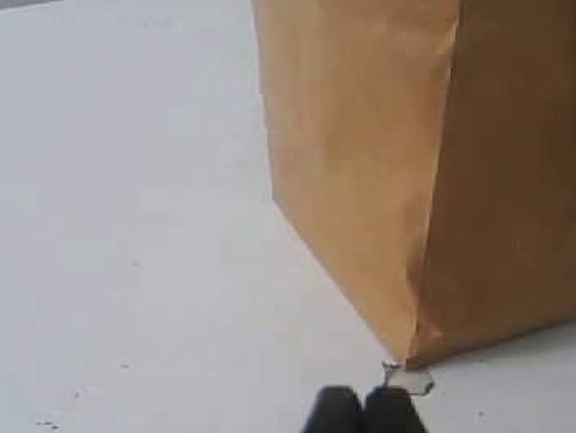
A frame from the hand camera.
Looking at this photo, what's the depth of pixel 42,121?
0.525 m
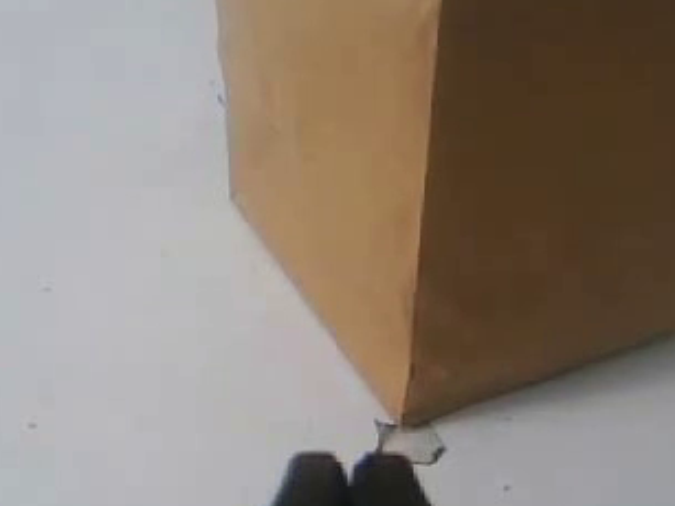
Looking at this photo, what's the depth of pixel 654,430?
0.321 m
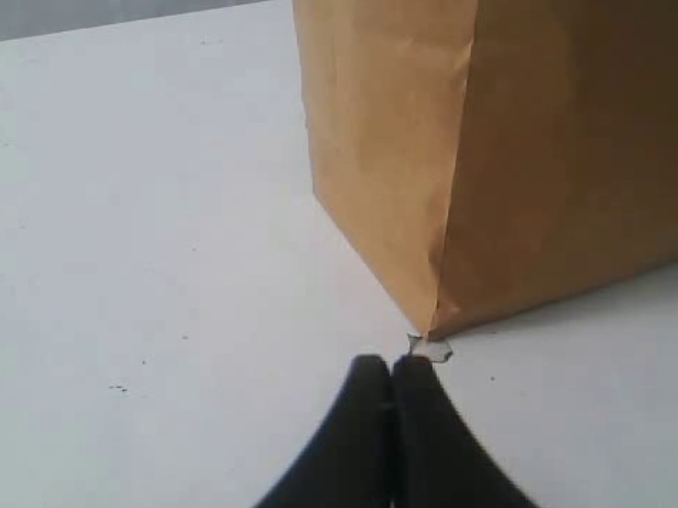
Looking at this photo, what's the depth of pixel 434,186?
0.276 m
